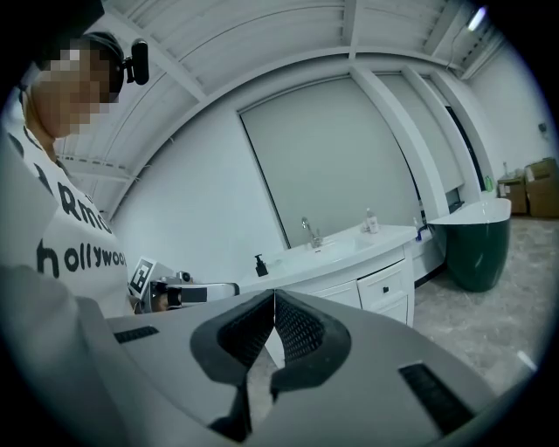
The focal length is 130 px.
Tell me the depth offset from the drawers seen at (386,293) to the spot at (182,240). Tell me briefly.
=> Something like 0.882 meters.
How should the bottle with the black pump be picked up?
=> Grip it gently around the body and keep it upright, without pressing the pump.
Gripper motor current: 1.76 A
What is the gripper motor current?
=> 1.76 A
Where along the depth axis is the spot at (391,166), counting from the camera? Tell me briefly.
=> Somewhere near 1.047 meters.
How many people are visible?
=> One person
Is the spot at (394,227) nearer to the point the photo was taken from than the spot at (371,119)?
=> Yes
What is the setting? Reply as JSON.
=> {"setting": "bathroom-style room with a sink counter"}
